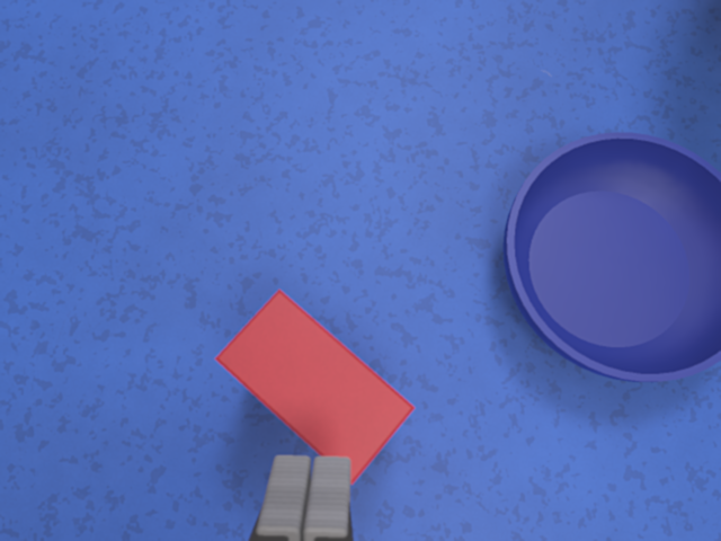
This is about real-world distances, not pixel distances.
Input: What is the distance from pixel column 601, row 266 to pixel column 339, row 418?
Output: 12.1 cm
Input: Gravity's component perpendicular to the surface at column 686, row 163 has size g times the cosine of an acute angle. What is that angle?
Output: 85 degrees
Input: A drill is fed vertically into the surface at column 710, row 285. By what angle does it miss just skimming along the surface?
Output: 45 degrees
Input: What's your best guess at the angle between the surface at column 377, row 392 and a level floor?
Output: 0 degrees
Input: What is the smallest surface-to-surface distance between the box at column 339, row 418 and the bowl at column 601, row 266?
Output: 5.0 cm
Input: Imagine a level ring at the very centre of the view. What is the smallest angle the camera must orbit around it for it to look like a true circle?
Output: 15 degrees
